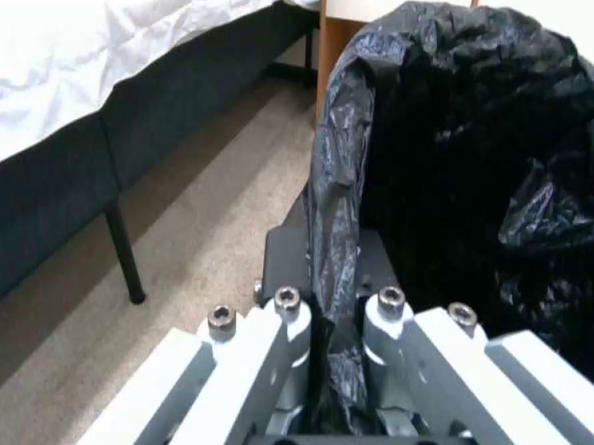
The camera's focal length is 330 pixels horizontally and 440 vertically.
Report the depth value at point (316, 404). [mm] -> 96 mm
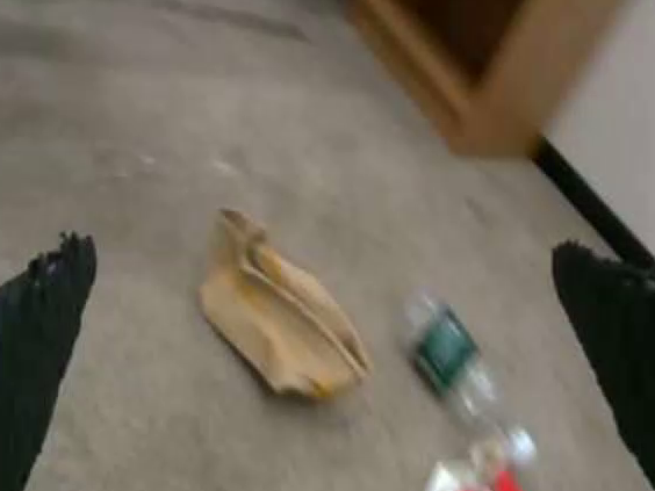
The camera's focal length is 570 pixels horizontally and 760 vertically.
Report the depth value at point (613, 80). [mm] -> 1248 mm
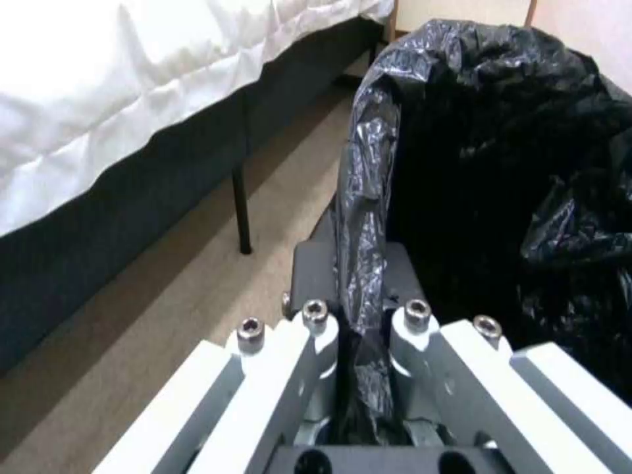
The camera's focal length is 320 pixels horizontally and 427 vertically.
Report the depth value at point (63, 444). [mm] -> 475 mm
